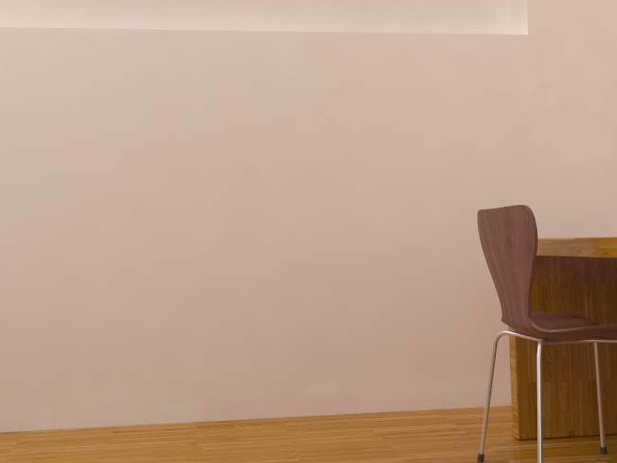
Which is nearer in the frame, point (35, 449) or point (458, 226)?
point (35, 449)

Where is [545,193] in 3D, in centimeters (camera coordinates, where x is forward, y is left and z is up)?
(312, -89, 14)

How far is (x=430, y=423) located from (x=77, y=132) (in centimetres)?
156

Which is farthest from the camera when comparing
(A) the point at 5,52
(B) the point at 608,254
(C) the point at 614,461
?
(A) the point at 5,52

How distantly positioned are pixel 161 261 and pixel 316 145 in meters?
0.69

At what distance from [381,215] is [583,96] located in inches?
36.0

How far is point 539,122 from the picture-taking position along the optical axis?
3118 mm

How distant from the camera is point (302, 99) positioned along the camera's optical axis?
118 inches

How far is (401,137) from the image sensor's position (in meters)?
3.05

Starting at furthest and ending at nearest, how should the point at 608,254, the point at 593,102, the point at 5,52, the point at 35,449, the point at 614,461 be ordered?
the point at 593,102 > the point at 5,52 > the point at 35,449 > the point at 614,461 > the point at 608,254

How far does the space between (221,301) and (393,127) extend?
89 cm

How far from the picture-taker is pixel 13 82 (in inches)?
113

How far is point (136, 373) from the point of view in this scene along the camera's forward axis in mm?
2911

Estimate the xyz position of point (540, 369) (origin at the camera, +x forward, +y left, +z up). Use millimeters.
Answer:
(1976, -547, -324)

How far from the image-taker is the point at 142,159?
293 centimetres

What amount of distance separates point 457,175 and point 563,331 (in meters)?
1.19

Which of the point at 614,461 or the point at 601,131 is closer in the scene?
the point at 614,461

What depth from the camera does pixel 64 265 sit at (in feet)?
9.47

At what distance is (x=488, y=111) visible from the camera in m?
3.09

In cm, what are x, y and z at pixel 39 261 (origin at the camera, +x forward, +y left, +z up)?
(287, 92, -10)

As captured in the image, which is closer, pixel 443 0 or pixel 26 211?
pixel 26 211

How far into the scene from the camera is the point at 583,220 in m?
3.13

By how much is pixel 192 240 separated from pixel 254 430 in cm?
68
